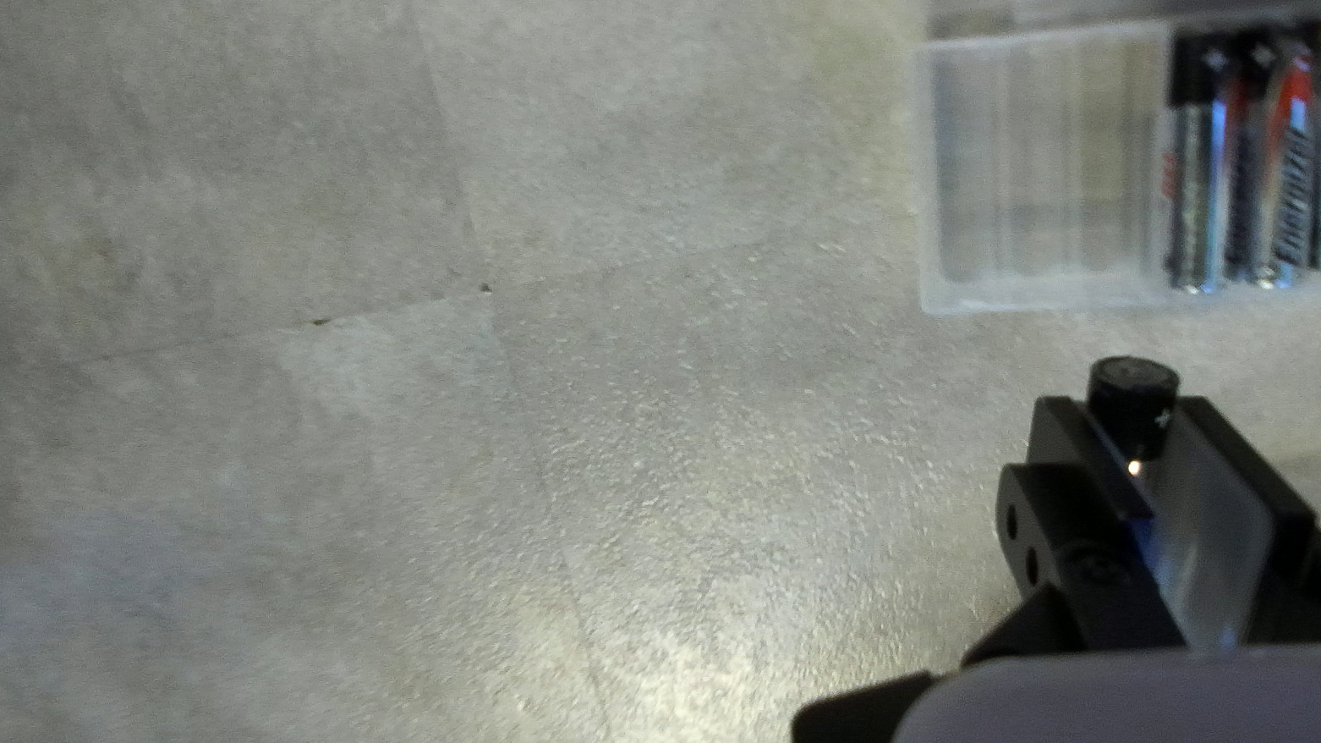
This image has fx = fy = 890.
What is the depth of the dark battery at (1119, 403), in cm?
13.8
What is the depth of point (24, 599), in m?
0.31
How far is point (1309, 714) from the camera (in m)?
0.07
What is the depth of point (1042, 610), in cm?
11.6
